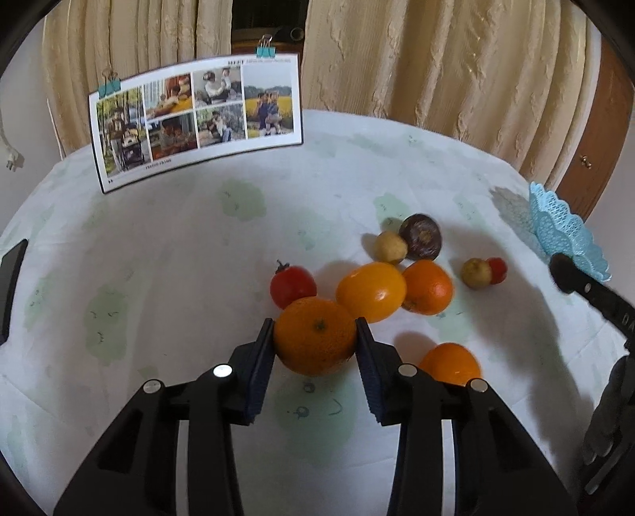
I'd like the distance from the camera to the spot at pixel 277,139. (in inches)

12.2

Say the depth of the spot at pixel 211,372. (in inches)

2.8

What distance separates the spot at pixel 247,401 from the camera? (in inches)

2.5

